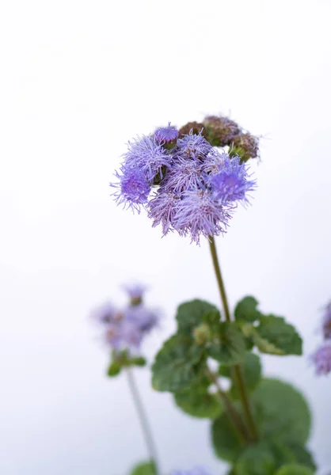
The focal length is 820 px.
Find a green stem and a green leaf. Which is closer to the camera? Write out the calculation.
Green stem: pixel (235, 367), depth ≈ 19.3 cm
Green leaf: pixel (281, 412), depth ≈ 22.9 cm
Depths: 19.3 < 22.9
Answer: green stem
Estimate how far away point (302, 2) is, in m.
0.227
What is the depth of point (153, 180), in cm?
16.8
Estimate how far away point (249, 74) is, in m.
0.235
